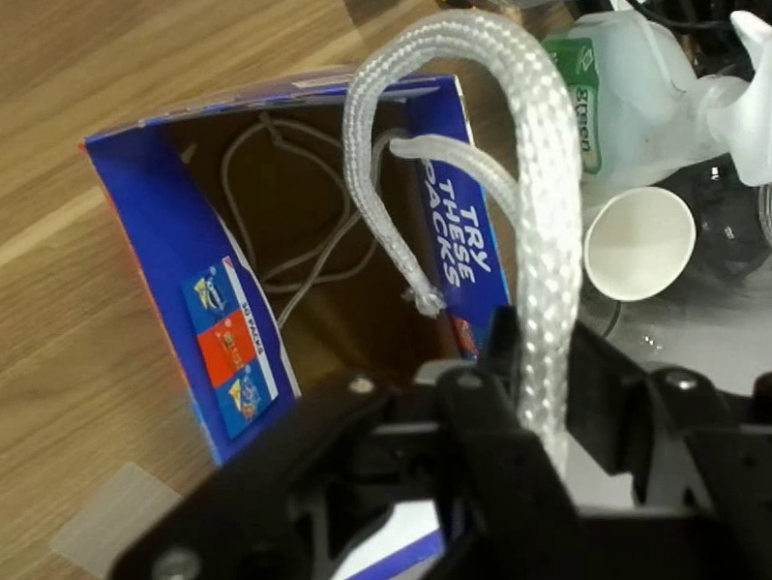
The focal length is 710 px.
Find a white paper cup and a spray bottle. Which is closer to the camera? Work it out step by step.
White paper cup: at (638, 245), depth: about 55.6 cm
Spray bottle: at (632, 64), depth: about 46.7 cm
Depths: 46.7 < 55.6
Closer to the camera: spray bottle
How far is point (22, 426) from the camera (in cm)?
53.2
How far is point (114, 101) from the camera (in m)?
0.494
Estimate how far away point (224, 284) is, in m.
0.362
